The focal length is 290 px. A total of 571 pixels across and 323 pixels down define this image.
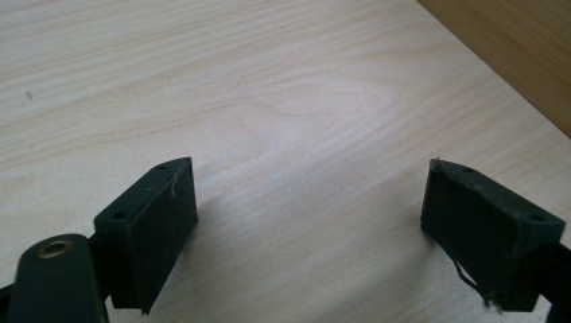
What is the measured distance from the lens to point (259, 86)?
0.13m

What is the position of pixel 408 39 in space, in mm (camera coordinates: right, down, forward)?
(61, -61, 144)

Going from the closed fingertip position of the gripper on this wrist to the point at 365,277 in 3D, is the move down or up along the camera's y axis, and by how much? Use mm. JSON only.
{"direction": "down", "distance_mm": 29}

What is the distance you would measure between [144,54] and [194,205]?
90mm

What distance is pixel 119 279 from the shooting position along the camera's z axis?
0.06 meters

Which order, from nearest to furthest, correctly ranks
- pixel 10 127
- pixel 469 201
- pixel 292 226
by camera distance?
pixel 469 201 < pixel 292 226 < pixel 10 127

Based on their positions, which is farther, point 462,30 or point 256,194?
point 462,30

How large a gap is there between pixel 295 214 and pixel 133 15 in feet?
0.46

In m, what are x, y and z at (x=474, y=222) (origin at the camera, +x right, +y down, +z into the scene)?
(0.045, 0.014, 0.069)

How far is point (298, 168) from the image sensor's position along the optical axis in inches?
4.34

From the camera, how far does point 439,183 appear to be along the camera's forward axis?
8.2 centimetres

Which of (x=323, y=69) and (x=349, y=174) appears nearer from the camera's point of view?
(x=349, y=174)

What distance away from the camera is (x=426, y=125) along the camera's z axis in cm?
11.9

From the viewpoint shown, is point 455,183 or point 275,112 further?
point 275,112

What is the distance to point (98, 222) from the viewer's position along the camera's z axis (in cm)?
6.0

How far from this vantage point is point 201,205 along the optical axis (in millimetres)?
104

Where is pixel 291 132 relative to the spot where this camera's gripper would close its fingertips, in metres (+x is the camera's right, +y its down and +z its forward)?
(-0.007, -0.019, 0.005)

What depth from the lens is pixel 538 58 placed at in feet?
0.38

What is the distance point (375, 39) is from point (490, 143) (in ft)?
0.23

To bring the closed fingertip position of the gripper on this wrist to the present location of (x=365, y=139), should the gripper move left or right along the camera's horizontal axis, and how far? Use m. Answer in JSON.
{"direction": "right", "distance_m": 0.022}

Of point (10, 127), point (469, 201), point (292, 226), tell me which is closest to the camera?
point (469, 201)

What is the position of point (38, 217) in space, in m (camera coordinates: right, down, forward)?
(-0.087, 0.020, 0.102)

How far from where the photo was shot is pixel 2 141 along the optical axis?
11.8cm

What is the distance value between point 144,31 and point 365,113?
119 millimetres

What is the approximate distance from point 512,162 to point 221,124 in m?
0.12

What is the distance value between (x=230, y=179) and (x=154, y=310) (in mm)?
48

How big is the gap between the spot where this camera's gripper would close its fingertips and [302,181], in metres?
0.007
